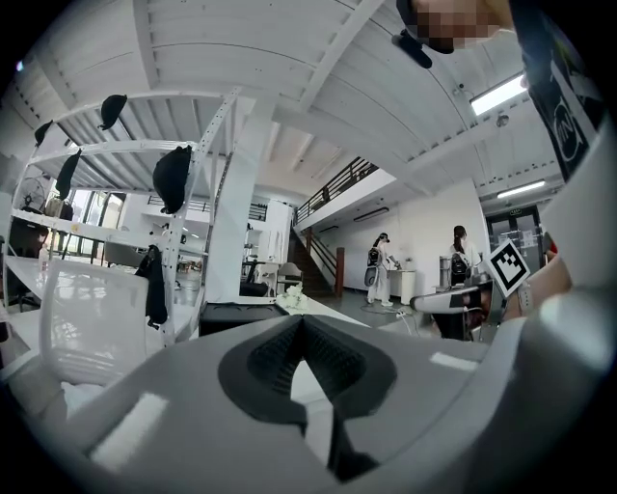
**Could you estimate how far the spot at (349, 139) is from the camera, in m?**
about 1.71 metres

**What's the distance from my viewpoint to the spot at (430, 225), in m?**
about 2.68 metres

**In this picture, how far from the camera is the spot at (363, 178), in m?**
about 3.19 metres

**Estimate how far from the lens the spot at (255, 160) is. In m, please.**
about 1.03 metres

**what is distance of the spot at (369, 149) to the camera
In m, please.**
about 1.85 metres

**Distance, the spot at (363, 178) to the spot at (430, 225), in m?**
about 1.91 metres

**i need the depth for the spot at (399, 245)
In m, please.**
about 3.32 metres

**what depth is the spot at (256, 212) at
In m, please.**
about 6.26 metres

